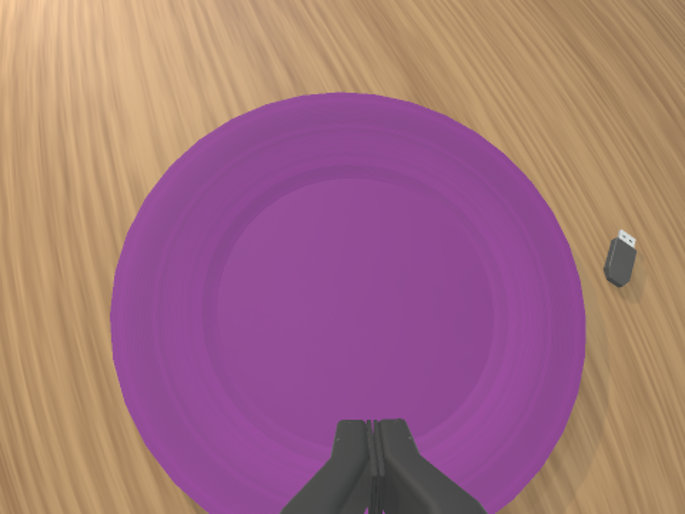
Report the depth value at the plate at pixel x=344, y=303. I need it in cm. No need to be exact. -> approximately 25 cm
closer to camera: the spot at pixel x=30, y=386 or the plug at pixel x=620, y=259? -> the spot at pixel x=30, y=386
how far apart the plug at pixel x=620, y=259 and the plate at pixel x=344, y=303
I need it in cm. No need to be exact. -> approximately 18 cm
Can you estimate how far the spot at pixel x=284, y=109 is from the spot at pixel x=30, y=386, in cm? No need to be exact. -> approximately 22 cm
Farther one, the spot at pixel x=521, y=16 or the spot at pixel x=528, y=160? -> the spot at pixel x=521, y=16
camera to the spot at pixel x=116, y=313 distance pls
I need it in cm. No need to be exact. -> approximately 22 cm
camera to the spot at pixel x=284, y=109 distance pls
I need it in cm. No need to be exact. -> approximately 27 cm
